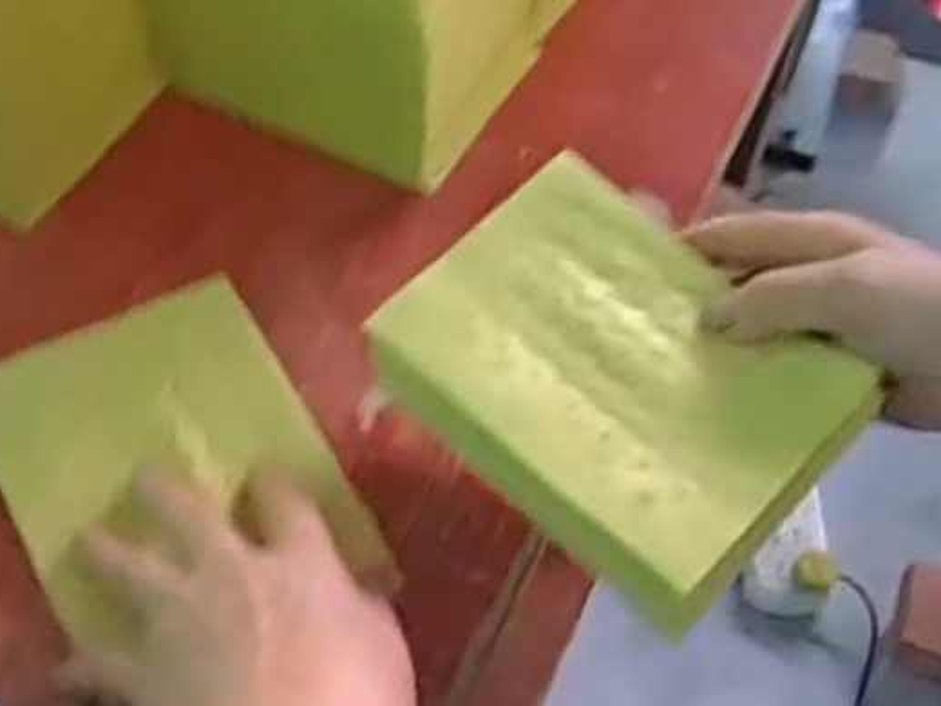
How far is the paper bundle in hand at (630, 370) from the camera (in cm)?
47.4
